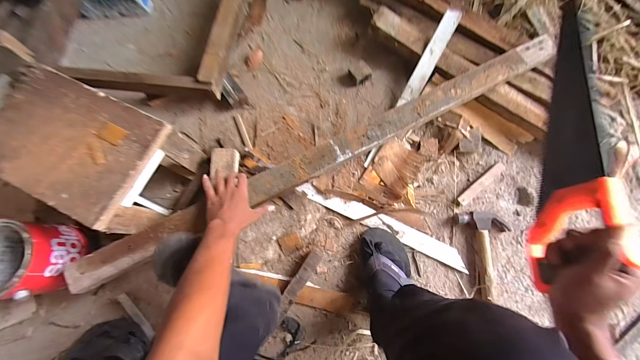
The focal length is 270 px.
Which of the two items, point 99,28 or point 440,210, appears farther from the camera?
point 99,28

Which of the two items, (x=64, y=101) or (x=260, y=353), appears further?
(x=260, y=353)

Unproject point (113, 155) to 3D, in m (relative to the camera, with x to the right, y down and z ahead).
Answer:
(-0.387, -0.045, 0.504)

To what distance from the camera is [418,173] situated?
2.427 ft

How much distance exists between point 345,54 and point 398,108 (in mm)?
292

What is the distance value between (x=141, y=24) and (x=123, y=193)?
26.39 inches

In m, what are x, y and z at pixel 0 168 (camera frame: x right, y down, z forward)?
(-0.584, -0.021, 0.492)

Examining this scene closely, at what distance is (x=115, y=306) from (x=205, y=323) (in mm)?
521

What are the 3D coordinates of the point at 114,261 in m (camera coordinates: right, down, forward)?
(-0.416, 0.165, 0.544)

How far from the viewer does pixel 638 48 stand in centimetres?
73.1

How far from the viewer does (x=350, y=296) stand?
0.659 meters

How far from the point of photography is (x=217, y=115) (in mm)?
762

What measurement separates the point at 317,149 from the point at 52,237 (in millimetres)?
586

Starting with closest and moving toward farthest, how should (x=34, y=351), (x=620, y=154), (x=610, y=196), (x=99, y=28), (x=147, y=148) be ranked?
1. (x=610, y=196)
2. (x=147, y=148)
3. (x=34, y=351)
4. (x=620, y=154)
5. (x=99, y=28)

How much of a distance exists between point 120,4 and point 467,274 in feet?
4.152

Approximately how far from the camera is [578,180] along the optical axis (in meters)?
0.345

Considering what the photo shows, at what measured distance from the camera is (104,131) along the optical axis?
1.686 feet

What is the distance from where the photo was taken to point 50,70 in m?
0.552

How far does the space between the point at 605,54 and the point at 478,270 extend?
723 mm

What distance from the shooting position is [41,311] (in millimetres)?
622

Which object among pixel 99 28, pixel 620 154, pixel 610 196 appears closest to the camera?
pixel 610 196

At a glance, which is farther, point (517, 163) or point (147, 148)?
point (517, 163)

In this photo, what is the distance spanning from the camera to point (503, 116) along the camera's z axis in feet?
2.393
